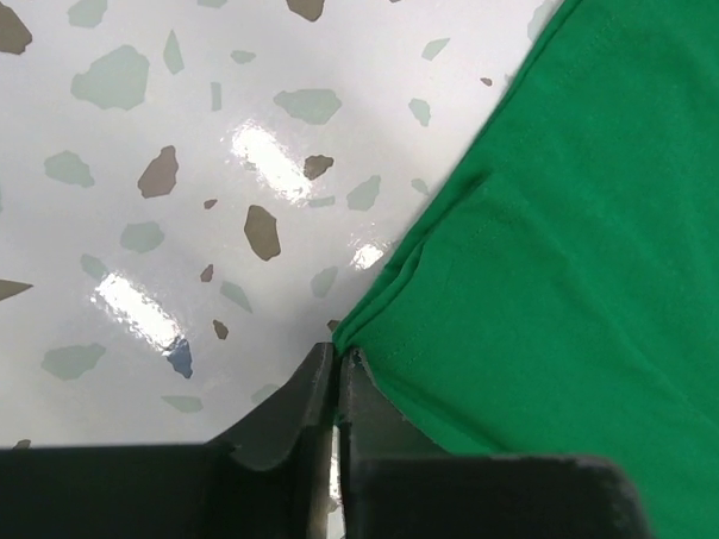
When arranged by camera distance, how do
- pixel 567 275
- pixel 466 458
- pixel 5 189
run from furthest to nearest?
1. pixel 567 275
2. pixel 5 189
3. pixel 466 458

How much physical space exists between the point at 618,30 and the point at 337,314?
17.0 cm

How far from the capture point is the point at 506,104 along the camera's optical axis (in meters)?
0.191

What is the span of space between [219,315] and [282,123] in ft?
0.253

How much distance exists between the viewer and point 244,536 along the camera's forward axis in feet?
0.141

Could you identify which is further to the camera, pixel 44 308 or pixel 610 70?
pixel 610 70

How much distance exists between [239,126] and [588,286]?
0.156 metres

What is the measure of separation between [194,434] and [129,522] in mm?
159

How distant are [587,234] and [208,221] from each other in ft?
0.510

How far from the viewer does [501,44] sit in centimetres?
19.2

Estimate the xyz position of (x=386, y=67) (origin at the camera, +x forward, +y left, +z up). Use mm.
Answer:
(184, -11, 80)

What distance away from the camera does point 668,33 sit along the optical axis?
0.662 feet

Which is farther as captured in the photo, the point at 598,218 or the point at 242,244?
the point at 598,218

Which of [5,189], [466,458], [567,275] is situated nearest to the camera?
[466,458]

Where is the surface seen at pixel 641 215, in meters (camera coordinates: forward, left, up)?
(0.201, -0.124, 0.024)

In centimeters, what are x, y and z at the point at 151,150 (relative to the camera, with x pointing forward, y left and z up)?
(17.1, 7.6, 4.4)

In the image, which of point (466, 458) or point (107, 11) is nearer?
point (466, 458)

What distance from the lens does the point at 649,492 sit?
0.673 feet

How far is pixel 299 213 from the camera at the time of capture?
0.590ft

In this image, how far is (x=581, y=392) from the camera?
0.650 feet

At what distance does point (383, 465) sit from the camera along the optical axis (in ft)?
0.108

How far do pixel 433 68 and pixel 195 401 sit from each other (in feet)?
0.526

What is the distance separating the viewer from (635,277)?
20.1 centimetres
